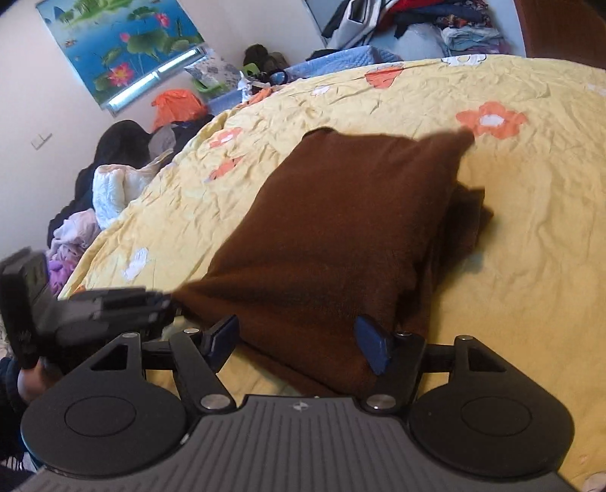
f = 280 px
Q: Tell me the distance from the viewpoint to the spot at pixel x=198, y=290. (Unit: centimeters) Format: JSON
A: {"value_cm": 21.2}
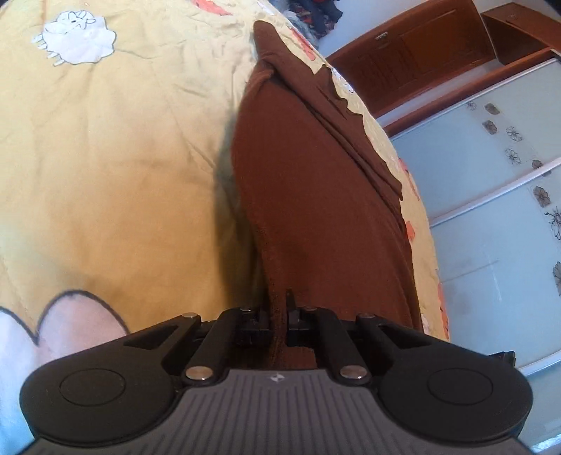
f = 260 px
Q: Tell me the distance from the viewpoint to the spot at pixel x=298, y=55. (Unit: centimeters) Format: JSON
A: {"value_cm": 43.7}
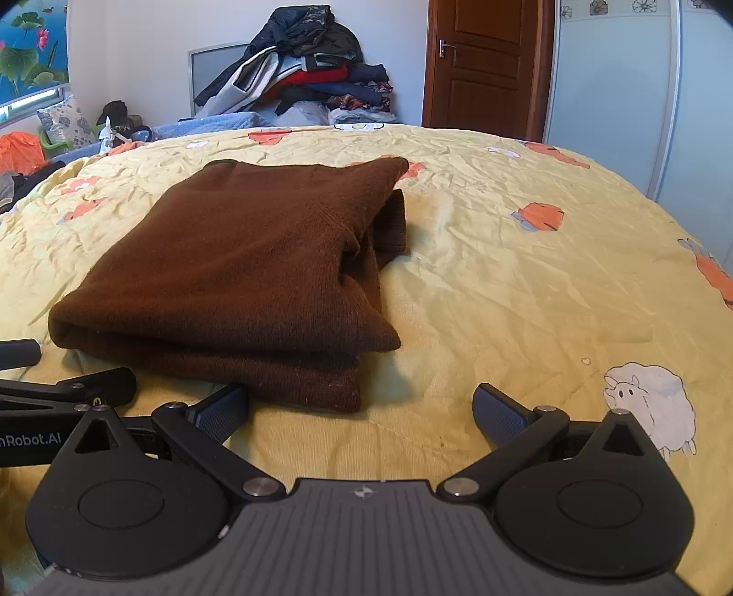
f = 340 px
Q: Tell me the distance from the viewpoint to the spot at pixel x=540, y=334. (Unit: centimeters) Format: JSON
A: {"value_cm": 17.3}
